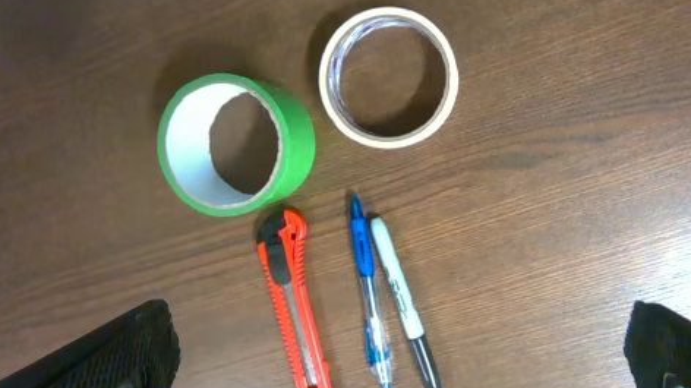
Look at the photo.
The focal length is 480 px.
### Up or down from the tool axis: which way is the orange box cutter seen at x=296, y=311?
Down

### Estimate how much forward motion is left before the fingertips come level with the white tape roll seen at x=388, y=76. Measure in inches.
About 9.9 inches

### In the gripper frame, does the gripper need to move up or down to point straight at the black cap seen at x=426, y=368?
Down

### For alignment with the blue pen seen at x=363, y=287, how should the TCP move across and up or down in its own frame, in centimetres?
3.1 centimetres left and 15.5 centimetres down

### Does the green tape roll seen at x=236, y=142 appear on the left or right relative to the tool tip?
Left

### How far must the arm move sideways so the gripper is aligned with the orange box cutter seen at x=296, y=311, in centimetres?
8.1 centimetres left

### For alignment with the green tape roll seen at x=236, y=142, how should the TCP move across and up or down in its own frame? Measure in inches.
5.0 inches left and 2.7 inches down

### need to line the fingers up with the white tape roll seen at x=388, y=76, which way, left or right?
Left

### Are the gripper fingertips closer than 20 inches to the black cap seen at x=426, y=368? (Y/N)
Y

